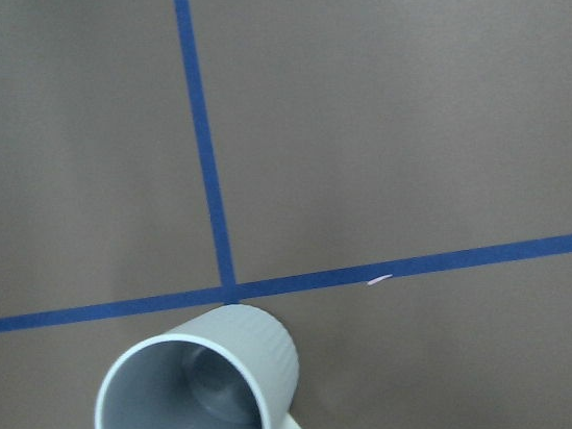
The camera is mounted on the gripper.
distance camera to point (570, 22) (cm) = 27.0
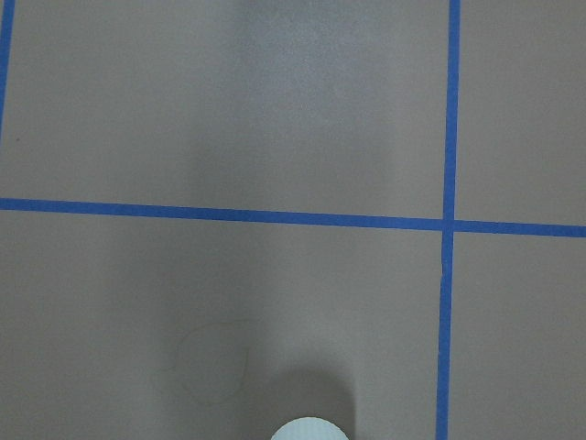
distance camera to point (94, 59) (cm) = 37.5
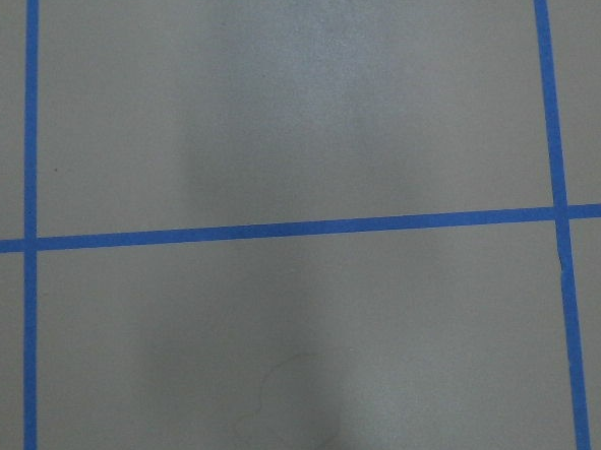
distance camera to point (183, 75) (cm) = 36.9
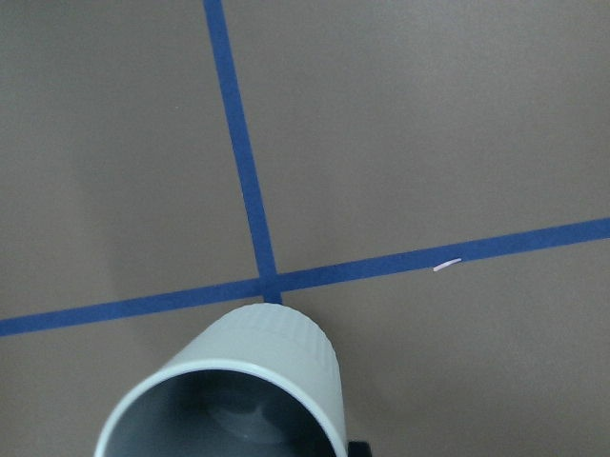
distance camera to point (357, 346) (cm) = 23.4
